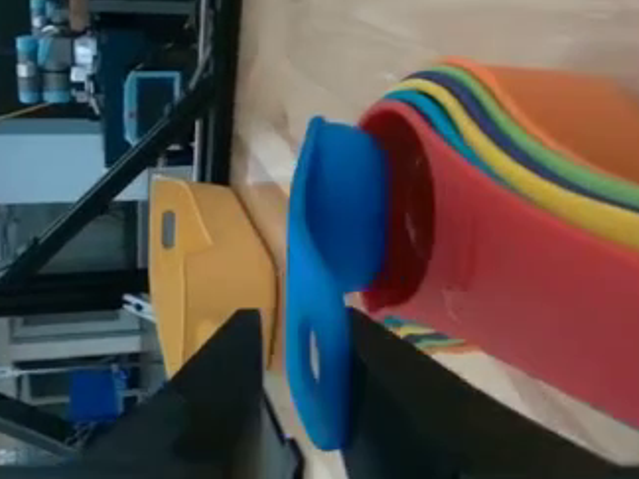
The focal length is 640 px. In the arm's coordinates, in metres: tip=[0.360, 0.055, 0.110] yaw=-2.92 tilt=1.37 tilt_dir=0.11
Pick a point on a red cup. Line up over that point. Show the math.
Red cup: pixel (523, 290)
Going straight down, the gripper lands at: (583, 308)
Offset right in the image ≈ -0.012 m
Offset up in the image ≈ 0.000 m
Image right, in the arm's axes = (cos(yaw), sin(yaw)) = (cos(-2.92), sin(-2.92)) = (-0.976, -0.220)
Image up, in the arm's axes = (-sin(yaw), cos(yaw)) = (0.220, -0.976)
Move = offset right × image right + offset up × image up = -0.012 × (-0.976, -0.220) + 0.000 × (0.220, -0.976) = (0.012, 0.003) m
New position = tip + move = (0.360, 0.055) + (0.012, 0.003) = (0.372, 0.058) m
Distance to move = √(0.012² + 0.003²) = 0.012 m
Lined up to begin with (within 0.02 m)? 0.012 < 0.02, so yes
